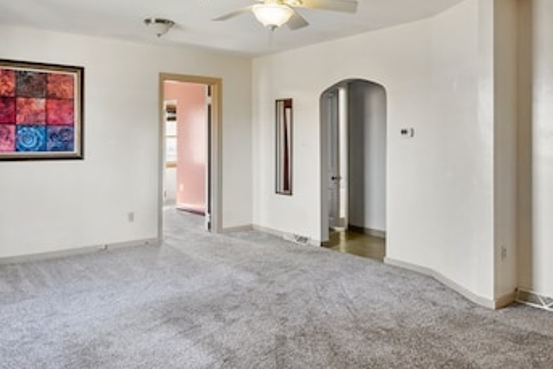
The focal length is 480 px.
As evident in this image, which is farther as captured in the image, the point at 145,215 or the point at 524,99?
the point at 145,215

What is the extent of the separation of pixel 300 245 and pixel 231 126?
197cm

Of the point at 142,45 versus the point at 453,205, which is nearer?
the point at 453,205

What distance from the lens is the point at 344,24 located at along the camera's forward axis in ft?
15.8

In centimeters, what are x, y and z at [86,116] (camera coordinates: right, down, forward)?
(-220, -80, 556)

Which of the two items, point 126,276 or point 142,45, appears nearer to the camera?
point 126,276

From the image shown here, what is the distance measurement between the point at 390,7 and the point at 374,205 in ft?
10.8

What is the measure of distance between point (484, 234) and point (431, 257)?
885mm

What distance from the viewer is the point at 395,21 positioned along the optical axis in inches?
184

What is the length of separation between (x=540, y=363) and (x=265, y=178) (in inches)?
176

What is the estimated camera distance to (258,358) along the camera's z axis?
3013mm

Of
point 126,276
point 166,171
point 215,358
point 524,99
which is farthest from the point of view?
point 166,171

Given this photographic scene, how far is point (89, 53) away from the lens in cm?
551

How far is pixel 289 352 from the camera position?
3090 mm

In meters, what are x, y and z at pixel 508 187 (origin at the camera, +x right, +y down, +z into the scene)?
(1.88, 0.02, 3.83)

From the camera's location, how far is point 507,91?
376 cm

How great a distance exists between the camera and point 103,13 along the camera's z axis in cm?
447

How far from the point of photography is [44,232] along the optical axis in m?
5.39

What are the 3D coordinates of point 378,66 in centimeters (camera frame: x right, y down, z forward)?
(112, -130, 514)

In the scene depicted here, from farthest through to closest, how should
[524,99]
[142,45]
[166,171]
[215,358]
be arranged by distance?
[166,171] → [142,45] → [524,99] → [215,358]

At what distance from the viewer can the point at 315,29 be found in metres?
5.07

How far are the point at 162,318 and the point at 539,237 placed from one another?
9.89 feet

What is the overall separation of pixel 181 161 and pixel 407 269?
548 centimetres
